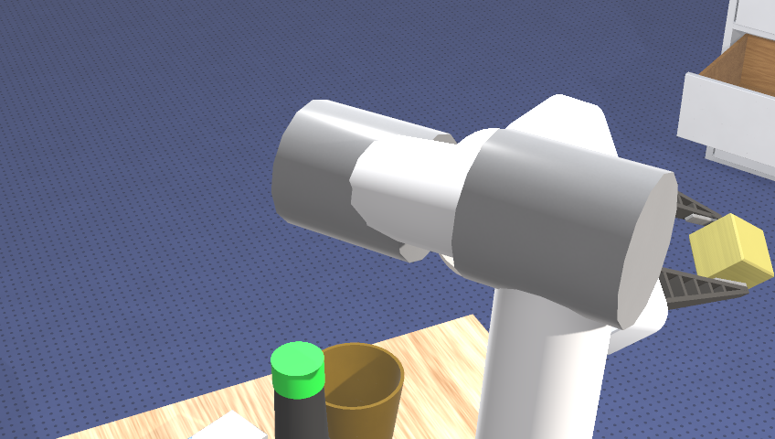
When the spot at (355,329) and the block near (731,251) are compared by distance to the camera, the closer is the block near (731,251).
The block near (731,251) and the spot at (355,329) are 1.71m apart.
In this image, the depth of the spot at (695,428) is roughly 2.16m.
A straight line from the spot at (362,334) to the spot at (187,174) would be 0.70m long.
